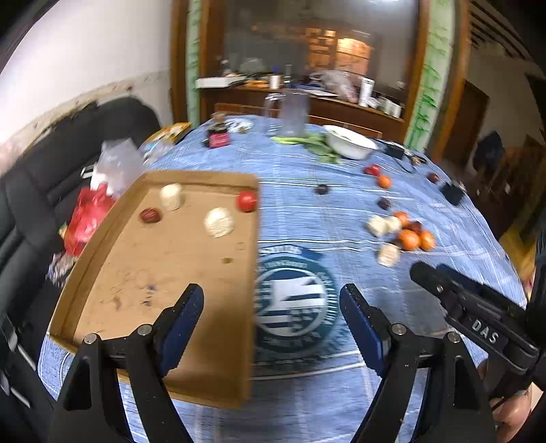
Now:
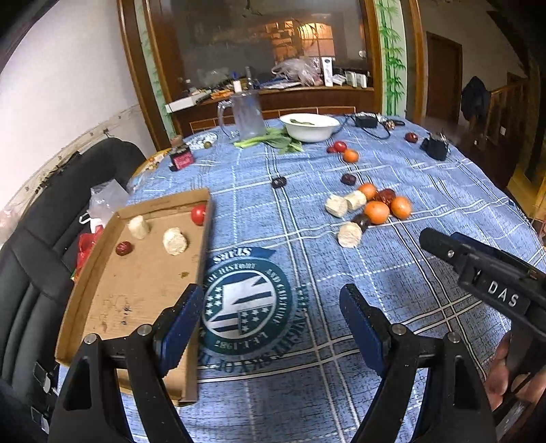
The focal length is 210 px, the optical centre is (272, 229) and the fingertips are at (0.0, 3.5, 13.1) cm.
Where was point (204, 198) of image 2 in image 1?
[251, 184]
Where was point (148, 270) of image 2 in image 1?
[181, 247]
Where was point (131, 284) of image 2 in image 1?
[157, 259]
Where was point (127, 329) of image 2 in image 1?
[150, 311]
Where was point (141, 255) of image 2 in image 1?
[172, 228]
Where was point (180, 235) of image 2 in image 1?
[229, 217]
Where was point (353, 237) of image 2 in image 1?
[393, 257]
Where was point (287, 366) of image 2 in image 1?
[335, 366]
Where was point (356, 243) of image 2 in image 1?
[392, 263]
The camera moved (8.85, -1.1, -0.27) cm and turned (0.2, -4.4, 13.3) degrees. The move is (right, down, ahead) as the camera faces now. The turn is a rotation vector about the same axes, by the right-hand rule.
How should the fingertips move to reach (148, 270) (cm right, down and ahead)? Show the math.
Same point in image 1: (181, 247)
Lens distortion: too large to triangulate
Estimated depth: about 25.7 cm
Right of the camera: about -17.6 cm
Down from the camera: about 5.8 cm
From the fingertips = (right, down, depth) - fingertips = (-17.6, 5.8, 25.7) - (0.0, 3.5, 13.1) = (-17.6, 2.3, 12.6) cm
Is that point where the fingertips would close? no
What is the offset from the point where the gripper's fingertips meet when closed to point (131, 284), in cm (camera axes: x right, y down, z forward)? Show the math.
Same point in image 1: (157, 259)
Lens distortion: too large to triangulate
Estimated depth: about 24.0 cm
Right of the camera: about -19.9 cm
Down from the camera: about 7.8 cm
From the fingertips = (right, down, depth) - fingertips = (-19.9, 7.8, 24.0) - (0.0, 3.5, 13.1) = (-19.9, 4.3, 10.9) cm
Is that point where the fingertips would close? no
